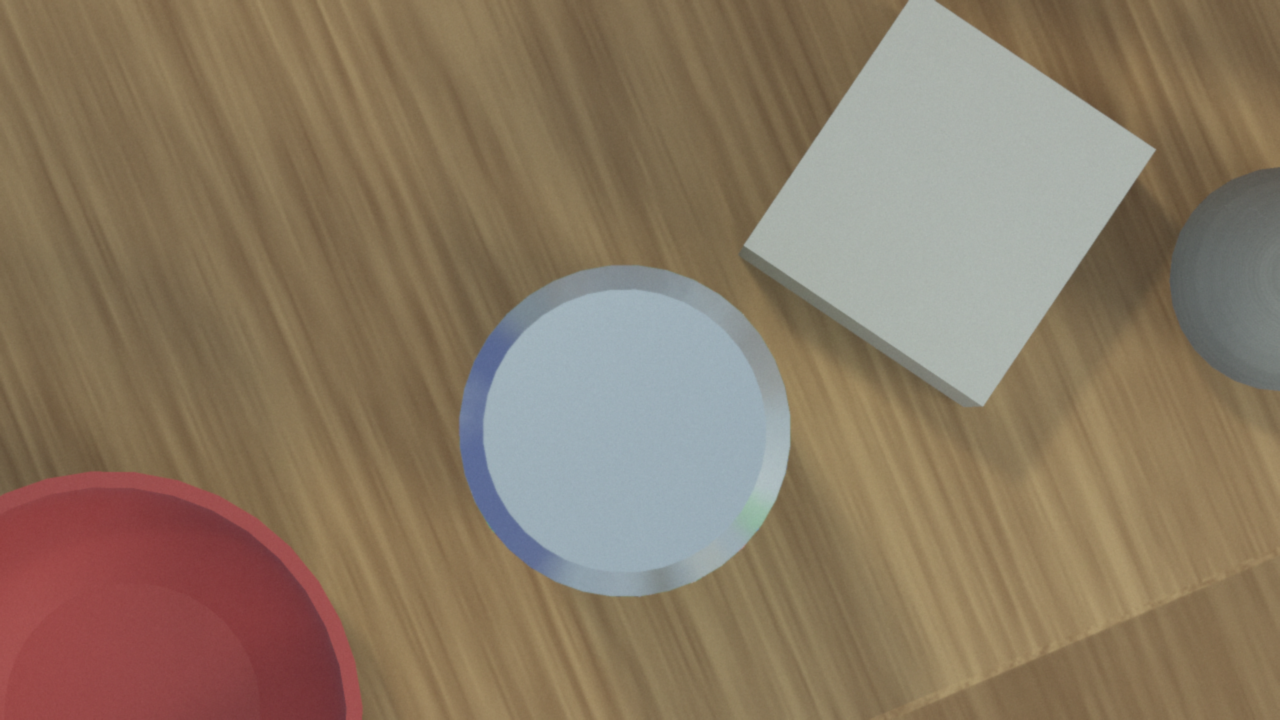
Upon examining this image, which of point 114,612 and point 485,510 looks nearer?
point 485,510

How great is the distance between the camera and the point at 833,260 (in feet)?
2.139

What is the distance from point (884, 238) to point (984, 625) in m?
0.087

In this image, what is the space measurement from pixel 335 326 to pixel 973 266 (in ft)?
0.422

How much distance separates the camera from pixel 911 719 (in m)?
1.349

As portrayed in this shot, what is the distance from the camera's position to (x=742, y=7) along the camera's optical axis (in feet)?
2.273

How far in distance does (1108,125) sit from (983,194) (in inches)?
1.04

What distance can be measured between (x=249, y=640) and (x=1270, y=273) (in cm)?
20.8

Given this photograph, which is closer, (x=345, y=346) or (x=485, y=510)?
(x=485, y=510)

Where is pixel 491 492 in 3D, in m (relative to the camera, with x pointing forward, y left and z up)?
(0.558, 0.024, -0.021)

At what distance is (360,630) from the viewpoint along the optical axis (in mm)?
691

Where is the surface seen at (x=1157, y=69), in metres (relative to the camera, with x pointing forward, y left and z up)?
(0.692, -0.102, 0.057)

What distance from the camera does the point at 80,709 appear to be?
2.253 ft

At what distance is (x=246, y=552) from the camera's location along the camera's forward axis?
0.673 m

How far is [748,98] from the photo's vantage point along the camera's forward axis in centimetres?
69.2

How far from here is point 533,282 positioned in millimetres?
692

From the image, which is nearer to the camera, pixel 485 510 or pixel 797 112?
pixel 485 510
